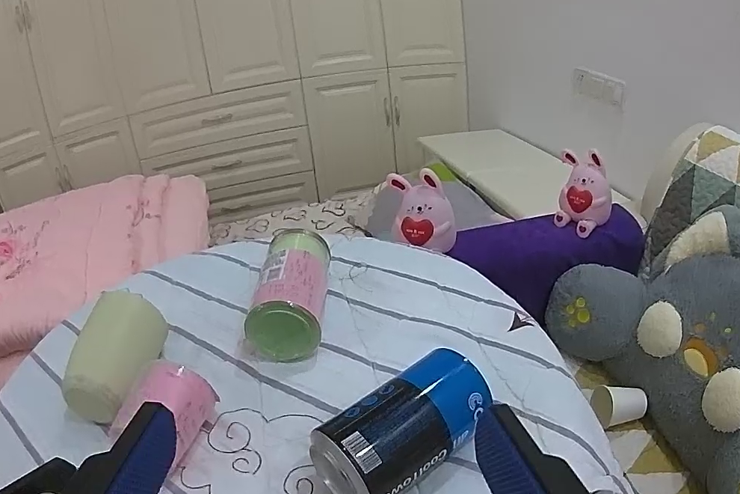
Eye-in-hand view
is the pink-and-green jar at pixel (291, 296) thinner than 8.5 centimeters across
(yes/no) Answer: yes
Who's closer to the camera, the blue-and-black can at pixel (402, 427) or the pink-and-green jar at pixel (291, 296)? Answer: the blue-and-black can
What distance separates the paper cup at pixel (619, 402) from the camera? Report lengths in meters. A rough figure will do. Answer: about 0.62 meters
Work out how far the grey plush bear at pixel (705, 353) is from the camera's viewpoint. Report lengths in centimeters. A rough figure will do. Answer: about 52 centimeters
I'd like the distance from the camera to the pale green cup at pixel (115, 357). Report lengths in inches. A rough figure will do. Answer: about 14 inches
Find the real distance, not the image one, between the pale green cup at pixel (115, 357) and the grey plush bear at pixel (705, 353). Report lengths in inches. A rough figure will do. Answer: about 31 inches
